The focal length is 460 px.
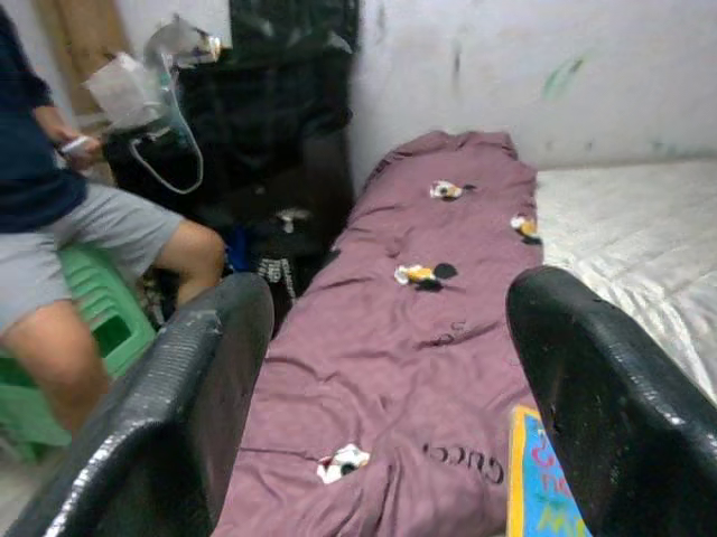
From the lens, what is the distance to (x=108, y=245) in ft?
3.39

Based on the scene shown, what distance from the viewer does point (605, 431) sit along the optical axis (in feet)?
0.22

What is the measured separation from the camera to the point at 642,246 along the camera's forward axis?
917mm

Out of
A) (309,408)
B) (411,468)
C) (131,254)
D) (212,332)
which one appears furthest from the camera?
(131,254)

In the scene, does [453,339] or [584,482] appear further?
[453,339]

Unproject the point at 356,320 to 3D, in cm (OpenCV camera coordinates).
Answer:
(-0.7, 9.5, 81.3)

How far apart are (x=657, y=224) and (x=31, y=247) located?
4.212ft

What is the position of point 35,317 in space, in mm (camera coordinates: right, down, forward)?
(-570, 89, 800)

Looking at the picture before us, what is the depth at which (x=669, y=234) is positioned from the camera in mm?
949

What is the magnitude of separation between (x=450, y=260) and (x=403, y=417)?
1.526 feet

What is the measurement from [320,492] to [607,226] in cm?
87.8

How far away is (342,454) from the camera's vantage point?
0.54m

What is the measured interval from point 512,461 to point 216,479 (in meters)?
0.47

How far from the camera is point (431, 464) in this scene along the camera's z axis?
0.47 m

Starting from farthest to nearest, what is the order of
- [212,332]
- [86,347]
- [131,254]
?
[131,254], [86,347], [212,332]

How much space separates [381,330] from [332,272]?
0.26 m

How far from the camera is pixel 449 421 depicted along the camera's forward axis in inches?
20.95

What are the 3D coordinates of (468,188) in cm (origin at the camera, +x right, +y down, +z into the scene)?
(30.2, -21.9, 127.8)

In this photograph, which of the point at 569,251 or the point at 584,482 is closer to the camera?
the point at 584,482

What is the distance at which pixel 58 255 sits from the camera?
3.151 ft

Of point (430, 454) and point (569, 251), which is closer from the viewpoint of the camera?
point (430, 454)

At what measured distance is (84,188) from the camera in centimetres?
101.4

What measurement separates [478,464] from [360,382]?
228mm
